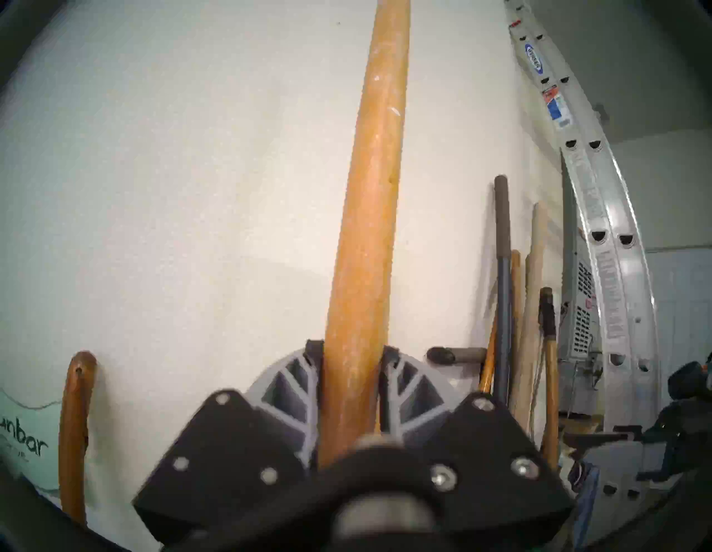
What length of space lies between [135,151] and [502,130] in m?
0.928

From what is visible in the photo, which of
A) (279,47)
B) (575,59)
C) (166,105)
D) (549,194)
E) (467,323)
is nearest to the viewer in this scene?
(166,105)

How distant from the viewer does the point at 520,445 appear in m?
0.061

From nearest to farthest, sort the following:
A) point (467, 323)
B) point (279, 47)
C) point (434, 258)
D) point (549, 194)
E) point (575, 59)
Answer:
point (279, 47) < point (434, 258) < point (467, 323) < point (549, 194) < point (575, 59)

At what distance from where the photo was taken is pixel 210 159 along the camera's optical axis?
0.338m

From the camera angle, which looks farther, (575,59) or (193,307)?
(575,59)

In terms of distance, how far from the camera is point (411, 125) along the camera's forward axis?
0.548 meters

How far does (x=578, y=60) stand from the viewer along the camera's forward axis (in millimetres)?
1620

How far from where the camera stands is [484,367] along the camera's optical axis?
24.10 inches

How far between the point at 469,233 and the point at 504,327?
0.232 metres

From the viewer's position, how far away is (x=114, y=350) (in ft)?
0.886

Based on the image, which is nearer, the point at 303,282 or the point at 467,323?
the point at 303,282

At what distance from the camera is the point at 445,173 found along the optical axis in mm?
603

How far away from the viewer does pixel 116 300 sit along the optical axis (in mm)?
275

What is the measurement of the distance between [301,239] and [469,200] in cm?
46.0

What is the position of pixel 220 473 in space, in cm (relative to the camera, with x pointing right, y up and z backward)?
(-3.0, -4.5, -5.3)

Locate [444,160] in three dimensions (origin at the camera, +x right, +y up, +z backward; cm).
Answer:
(20.9, 26.3, -60.4)

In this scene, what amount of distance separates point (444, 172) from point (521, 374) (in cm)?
47.3

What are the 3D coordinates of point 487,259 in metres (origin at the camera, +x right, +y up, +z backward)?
(0.347, 0.038, -0.685)

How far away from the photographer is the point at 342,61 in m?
0.457

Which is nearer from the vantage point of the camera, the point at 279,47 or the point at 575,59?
the point at 279,47

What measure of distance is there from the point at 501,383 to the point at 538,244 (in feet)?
1.083

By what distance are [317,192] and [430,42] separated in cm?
55.7
